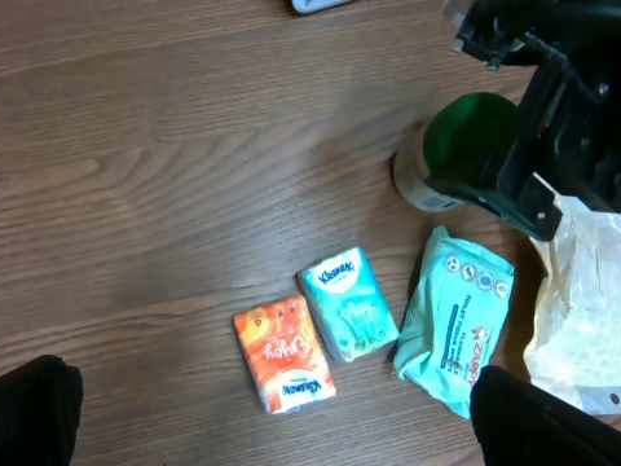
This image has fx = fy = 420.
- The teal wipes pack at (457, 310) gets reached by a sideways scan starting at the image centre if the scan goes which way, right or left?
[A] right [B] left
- [A]
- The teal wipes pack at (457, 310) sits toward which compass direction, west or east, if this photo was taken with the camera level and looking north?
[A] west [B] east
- [B]
